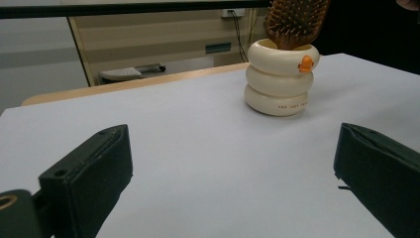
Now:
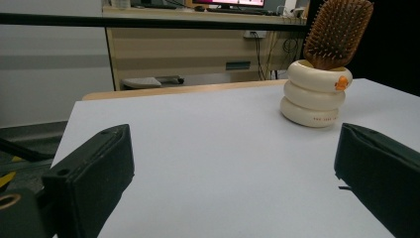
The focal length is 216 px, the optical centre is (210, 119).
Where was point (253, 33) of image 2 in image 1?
[230, 11]
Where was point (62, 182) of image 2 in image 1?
on the gripper
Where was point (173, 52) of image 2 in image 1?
[147, 38]
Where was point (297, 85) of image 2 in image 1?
[259, 70]
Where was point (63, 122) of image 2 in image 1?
hidden
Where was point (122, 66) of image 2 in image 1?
[93, 59]
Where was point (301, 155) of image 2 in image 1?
[263, 152]
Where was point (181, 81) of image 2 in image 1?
[163, 69]
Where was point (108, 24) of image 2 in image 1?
[65, 13]
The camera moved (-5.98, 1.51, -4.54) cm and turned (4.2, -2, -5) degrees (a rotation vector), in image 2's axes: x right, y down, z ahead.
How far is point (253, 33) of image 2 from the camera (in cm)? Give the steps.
Match in image 1: (230, 11)
Lens distortion: small
With the camera's turn undone = (230, 11) rotated by (-4.2, 2, 5) degrees = (245, 32)
Shift in x = 245 − 253 = -8 px, too small to triangulate
Depth ≈ 153.3 cm
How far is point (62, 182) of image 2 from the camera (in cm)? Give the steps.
Match in image 1: it moves with the camera, so can't triangulate
Depth ≈ 5.5 cm
